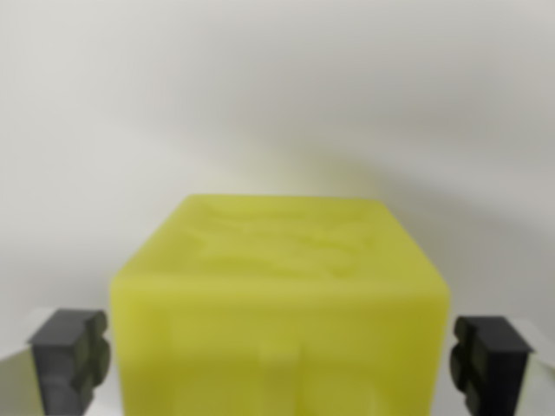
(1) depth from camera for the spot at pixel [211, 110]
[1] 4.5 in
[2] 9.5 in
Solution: 1
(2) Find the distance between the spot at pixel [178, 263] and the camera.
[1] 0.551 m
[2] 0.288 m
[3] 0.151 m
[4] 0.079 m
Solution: 4
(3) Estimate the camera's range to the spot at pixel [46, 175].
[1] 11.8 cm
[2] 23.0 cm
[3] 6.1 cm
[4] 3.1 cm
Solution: 1
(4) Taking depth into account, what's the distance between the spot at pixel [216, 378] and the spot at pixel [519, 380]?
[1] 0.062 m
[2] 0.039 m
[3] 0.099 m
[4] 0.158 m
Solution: 1
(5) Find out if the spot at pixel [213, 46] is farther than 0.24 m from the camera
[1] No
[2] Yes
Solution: 1
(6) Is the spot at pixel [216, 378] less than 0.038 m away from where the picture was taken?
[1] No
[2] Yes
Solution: 1
